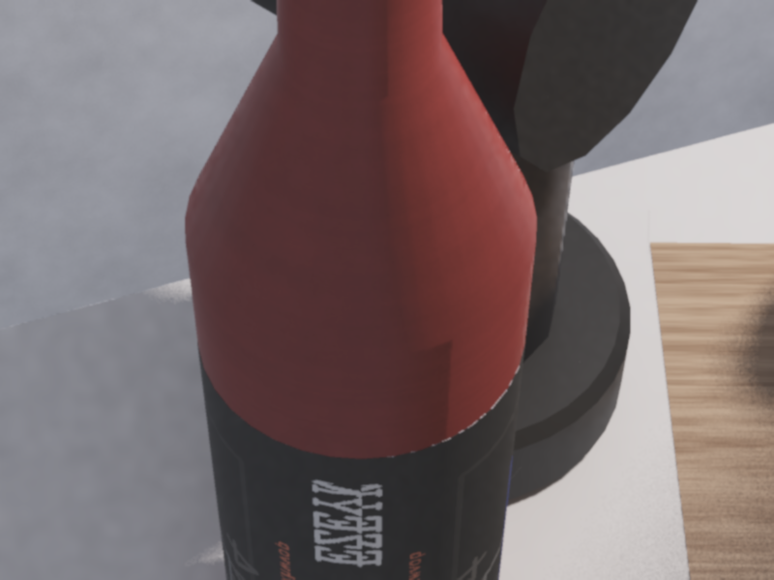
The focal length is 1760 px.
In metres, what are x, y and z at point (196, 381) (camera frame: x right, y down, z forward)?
(-0.063, 0.030, 0.583)

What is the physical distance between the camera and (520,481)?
1.784 feet

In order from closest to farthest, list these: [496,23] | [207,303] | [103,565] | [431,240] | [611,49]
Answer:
1. [431,240]
2. [207,303]
3. [496,23]
4. [611,49]
5. [103,565]

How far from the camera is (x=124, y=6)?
0.950 meters

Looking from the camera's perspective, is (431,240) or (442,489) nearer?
(431,240)

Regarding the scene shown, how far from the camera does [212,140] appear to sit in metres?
1.049

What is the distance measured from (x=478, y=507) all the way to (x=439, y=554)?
0.015m

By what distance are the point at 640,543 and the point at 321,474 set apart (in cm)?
18.4

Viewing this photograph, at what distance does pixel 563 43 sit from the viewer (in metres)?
0.408

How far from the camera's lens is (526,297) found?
0.382 m

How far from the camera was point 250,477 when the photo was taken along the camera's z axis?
40.6cm

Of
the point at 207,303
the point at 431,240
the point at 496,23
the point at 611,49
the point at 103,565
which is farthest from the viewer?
the point at 103,565

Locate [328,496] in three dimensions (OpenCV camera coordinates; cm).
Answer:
(-1.3, 4.6, 39.6)

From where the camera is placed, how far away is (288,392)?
37.0cm

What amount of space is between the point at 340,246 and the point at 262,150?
0.024 meters

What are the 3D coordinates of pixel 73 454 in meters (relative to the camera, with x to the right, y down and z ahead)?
(-0.101, 0.053, 0.564)

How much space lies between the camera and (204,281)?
1.202 ft

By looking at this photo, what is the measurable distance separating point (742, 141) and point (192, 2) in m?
0.404

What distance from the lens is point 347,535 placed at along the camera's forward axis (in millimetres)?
407

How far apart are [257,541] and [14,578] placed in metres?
0.138

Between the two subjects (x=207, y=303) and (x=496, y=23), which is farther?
(x=496, y=23)

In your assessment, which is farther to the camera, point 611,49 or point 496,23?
point 611,49

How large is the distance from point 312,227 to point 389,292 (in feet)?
0.067
